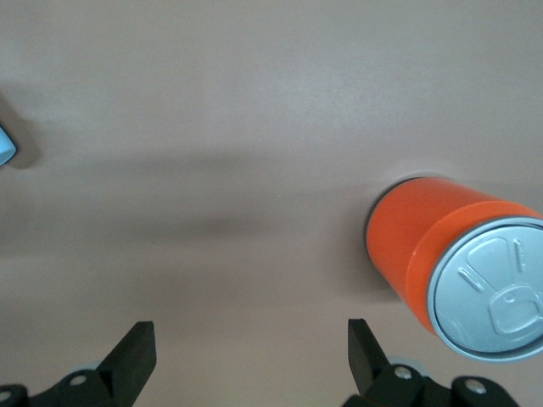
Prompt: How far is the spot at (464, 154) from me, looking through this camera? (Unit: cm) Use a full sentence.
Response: In this image, the depth of the spot at (464, 154) is roughly 50.2 centimetres.

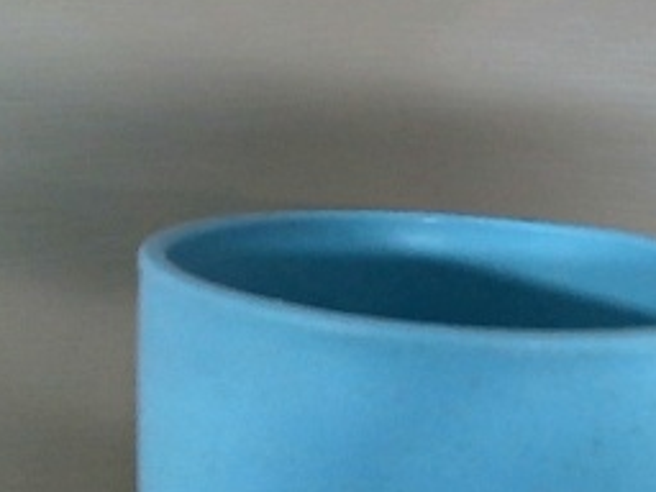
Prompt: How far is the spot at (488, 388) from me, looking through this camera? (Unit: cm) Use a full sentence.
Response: In this image, the depth of the spot at (488, 388) is roughly 8.5 centimetres.

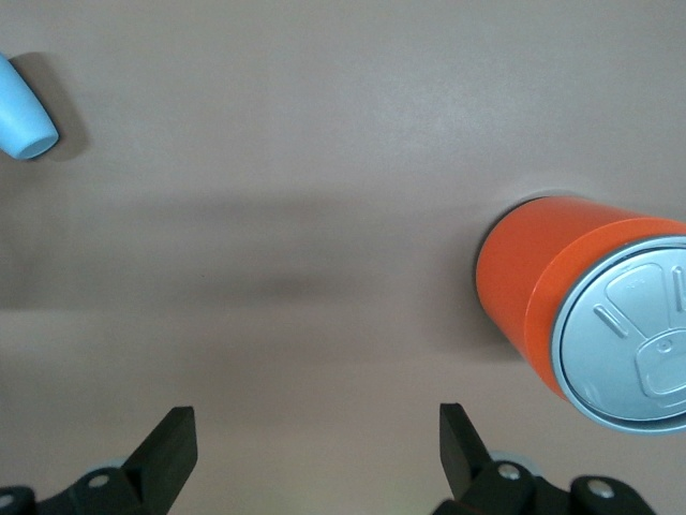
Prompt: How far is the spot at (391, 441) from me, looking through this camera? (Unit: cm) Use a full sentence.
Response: In this image, the depth of the spot at (391, 441) is roughly 58.6 centimetres.

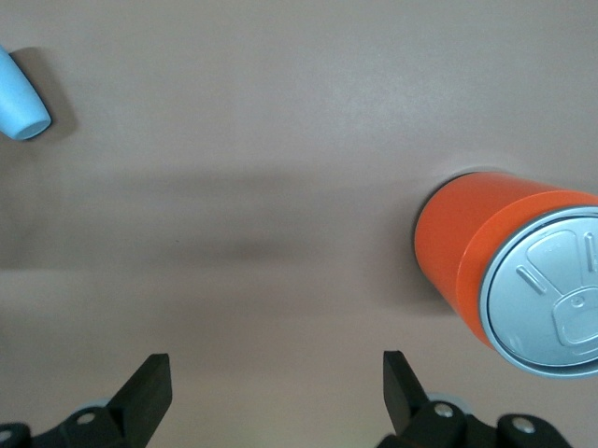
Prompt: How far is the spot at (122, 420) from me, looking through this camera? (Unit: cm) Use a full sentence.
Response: In this image, the depth of the spot at (122, 420) is roughly 11.4 centimetres.

